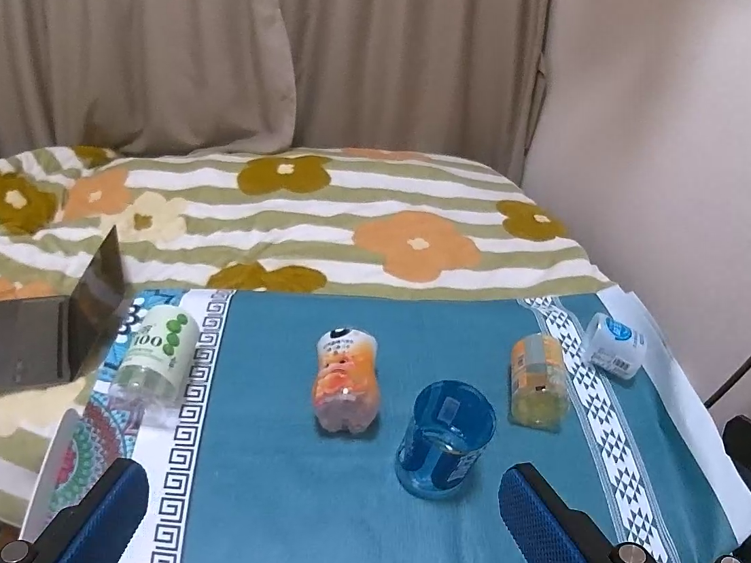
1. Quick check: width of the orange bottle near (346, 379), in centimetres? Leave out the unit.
5.4
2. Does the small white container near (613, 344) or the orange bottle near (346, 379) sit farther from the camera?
small white container
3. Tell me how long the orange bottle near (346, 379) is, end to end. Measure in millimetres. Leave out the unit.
95
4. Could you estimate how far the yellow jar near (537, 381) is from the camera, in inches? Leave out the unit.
14.0
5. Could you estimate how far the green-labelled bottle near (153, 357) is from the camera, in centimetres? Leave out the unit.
35.4
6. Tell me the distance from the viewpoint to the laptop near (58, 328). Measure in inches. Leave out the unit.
28.6
